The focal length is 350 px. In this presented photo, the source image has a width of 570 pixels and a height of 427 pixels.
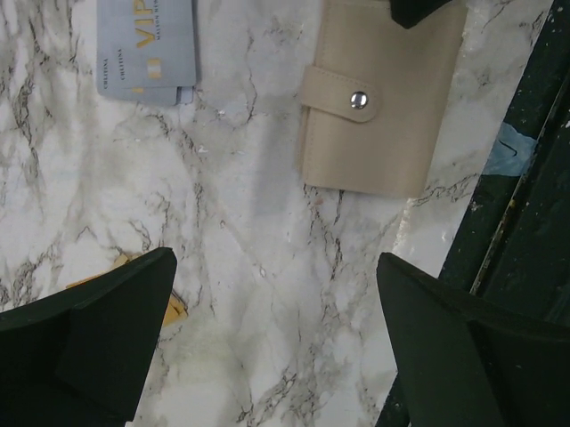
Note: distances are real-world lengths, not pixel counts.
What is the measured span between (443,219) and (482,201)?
26mm

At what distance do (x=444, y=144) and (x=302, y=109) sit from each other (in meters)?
0.089

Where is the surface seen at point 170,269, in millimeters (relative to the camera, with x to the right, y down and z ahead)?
(-49, 22, 146)

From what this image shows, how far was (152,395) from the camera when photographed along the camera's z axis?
290 mm

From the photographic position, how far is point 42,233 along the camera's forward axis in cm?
26.4

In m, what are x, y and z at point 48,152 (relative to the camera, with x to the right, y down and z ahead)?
(-0.171, -0.047, 0.246)

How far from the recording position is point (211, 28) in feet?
0.693

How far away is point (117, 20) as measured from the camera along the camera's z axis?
21.1cm

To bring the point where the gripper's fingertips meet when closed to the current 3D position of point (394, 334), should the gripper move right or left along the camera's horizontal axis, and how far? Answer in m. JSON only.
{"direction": "right", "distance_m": 0.044}

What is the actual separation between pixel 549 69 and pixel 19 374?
0.264m

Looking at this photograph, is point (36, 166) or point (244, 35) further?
point (36, 166)

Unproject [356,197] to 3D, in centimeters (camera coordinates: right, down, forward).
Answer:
(4.5, -1.3, 22.5)

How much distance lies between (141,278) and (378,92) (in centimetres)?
15.6

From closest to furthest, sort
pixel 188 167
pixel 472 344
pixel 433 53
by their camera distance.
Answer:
pixel 472 344, pixel 433 53, pixel 188 167

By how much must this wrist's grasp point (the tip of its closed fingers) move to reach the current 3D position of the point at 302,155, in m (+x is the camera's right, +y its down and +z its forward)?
(0.016, -0.057, 0.066)

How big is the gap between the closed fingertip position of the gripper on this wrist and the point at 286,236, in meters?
0.089

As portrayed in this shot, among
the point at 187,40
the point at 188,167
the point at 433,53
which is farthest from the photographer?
the point at 188,167

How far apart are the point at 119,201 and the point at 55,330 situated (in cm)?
19.2

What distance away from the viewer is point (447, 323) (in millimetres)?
83

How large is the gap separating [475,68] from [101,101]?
235mm

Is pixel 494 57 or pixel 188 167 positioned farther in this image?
pixel 188 167

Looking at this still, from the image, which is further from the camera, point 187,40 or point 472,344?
point 187,40

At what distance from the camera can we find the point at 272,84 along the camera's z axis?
0.215 meters

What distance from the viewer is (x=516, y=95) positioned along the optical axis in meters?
0.200

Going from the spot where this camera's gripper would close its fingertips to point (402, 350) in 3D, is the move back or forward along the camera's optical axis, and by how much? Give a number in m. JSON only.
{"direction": "back", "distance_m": 0.034}

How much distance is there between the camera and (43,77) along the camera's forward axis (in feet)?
0.765

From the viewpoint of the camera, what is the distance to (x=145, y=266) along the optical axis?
4.73 inches
